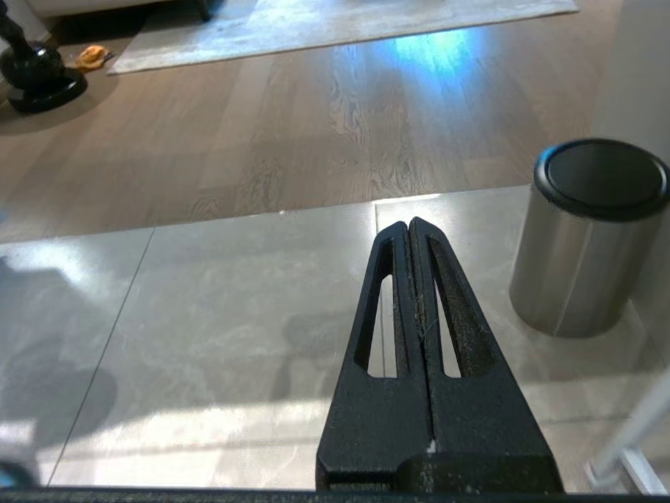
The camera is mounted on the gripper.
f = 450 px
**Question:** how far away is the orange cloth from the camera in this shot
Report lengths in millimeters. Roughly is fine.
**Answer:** 1878

